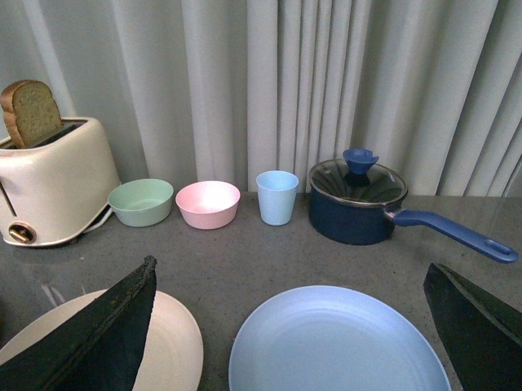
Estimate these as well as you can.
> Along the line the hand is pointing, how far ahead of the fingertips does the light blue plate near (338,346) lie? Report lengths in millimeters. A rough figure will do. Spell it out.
one hundred sixty-eight millimetres
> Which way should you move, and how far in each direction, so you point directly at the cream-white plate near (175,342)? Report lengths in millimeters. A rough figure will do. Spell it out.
one hundred seven millimetres to the left and two hundred fifty-nine millimetres down
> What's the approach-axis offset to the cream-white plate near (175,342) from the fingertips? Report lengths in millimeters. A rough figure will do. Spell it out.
one hundred sixty-three millimetres
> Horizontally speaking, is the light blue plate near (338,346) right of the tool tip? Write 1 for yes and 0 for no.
1
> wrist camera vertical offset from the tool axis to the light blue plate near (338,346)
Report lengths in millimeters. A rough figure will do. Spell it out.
two hundred seventy-two millimetres down
